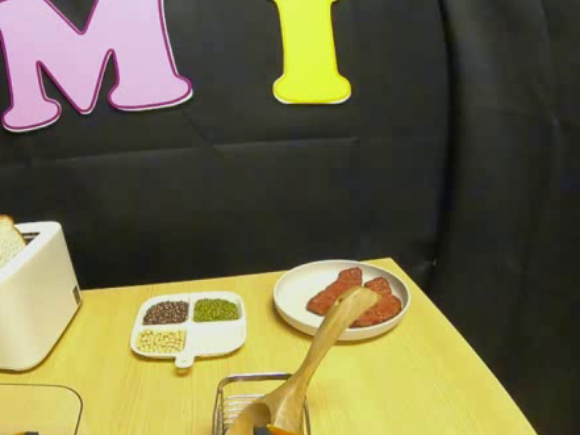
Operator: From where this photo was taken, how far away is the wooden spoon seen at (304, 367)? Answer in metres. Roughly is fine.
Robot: 0.32 m.
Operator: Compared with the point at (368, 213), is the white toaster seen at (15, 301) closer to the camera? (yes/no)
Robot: Yes.
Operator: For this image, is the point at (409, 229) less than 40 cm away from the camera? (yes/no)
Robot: No.
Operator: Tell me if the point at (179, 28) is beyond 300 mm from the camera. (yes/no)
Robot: Yes.
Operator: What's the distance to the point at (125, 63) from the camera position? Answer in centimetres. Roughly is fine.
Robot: 67 cm.
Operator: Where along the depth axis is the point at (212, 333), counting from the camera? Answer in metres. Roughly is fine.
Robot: 0.54 m.
